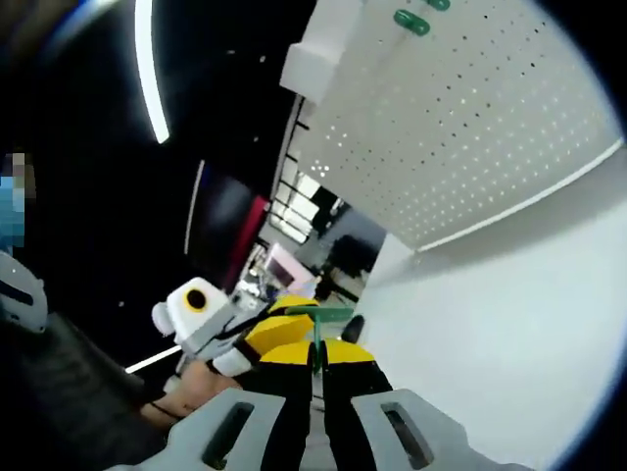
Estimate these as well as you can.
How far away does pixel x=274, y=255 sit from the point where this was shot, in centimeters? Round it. 93 centimeters.
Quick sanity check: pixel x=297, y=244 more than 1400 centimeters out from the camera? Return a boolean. False
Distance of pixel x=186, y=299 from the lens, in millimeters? 175 millimeters.
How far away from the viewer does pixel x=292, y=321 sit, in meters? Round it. 0.12 meters.
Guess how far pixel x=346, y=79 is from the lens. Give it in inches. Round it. 9 inches.
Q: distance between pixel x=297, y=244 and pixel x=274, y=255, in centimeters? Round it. 498 centimeters.
